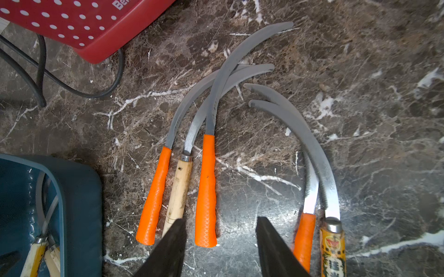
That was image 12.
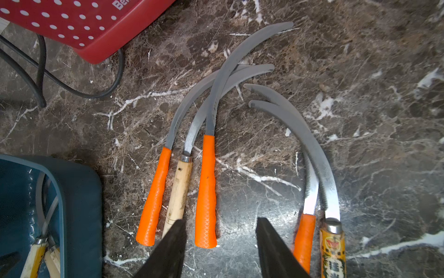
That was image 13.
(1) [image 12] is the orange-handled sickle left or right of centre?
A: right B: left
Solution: B
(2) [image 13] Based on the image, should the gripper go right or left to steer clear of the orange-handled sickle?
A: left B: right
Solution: B
